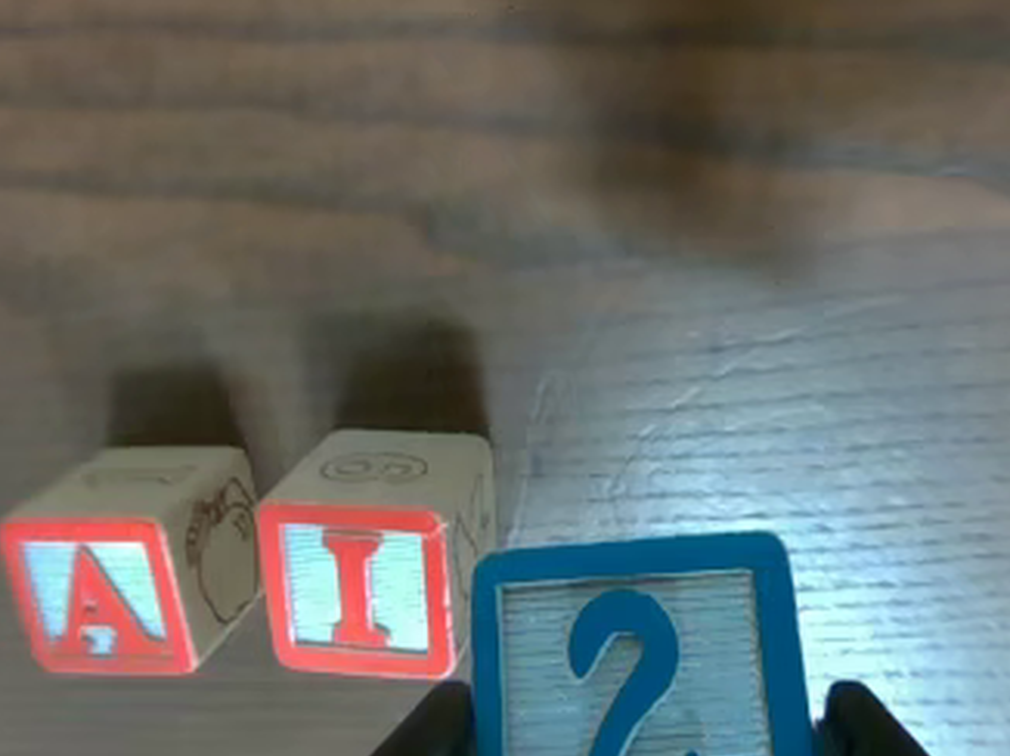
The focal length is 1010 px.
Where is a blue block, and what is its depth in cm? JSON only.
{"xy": [642, 714], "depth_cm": 8.4}
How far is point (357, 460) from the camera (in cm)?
16.9
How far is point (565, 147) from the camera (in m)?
0.161
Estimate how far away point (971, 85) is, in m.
0.151
